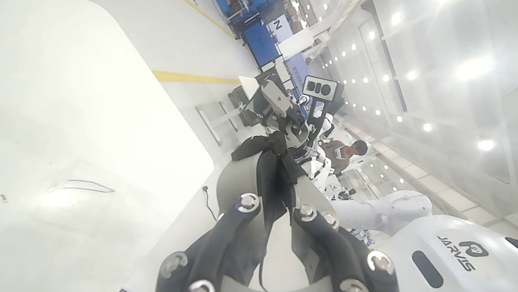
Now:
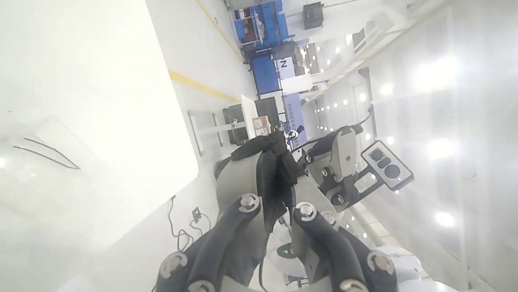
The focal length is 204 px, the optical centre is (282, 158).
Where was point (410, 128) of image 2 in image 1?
[432, 56]
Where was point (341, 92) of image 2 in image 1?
[347, 37]
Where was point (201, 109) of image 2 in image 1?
[207, 101]
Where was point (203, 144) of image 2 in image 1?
[219, 134]
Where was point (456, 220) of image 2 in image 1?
[500, 143]
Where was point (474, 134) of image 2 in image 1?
[511, 41]
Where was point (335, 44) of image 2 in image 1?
out of view
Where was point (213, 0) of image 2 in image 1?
out of view
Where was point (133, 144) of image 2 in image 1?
[149, 158]
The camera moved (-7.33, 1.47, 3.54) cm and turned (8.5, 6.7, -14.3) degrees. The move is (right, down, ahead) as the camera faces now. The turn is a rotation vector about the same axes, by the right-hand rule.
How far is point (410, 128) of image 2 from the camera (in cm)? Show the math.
In image 1: (432, 56)
Lens distortion: small
With the camera's turn undone = (432, 56) rotated by (-8.5, -6.7, 14.3) degrees = (407, 129)
Shift in x = 407 - 410 = -3 px, too small to triangulate
Depth ≈ 532.8 cm
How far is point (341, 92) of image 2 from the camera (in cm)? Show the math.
In image 1: (347, 37)
Lens distortion: small
With the camera's turn undone = (347, 37) rotated by (-8.5, -6.7, 14.3) degrees = (340, 92)
Shift in x = 340 - 341 = -1 px, too small to triangulate
Depth ≈ 727.4 cm
